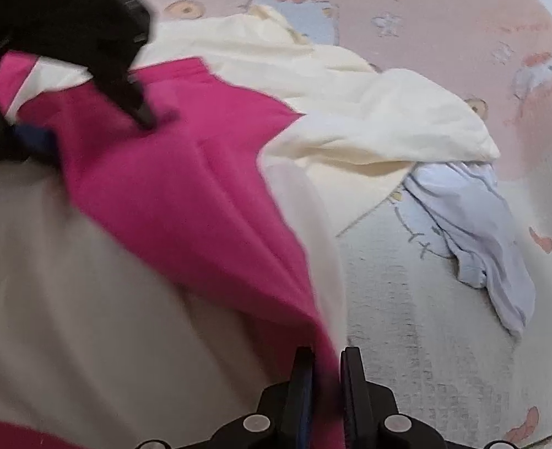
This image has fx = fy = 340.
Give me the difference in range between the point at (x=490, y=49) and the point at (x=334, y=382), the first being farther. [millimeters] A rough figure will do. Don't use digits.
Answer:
Four hundred fifty-eight millimetres
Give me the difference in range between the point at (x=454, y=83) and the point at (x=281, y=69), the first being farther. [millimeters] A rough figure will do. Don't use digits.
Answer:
One hundred seventy-five millimetres
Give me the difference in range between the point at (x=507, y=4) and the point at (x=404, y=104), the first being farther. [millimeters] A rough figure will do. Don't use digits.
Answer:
One hundred millimetres
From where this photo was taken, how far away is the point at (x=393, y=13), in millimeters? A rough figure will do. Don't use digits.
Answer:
Five hundred twenty-five millimetres
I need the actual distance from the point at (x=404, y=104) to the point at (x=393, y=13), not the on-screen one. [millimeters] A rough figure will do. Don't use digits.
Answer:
Two hundred seventy-one millimetres
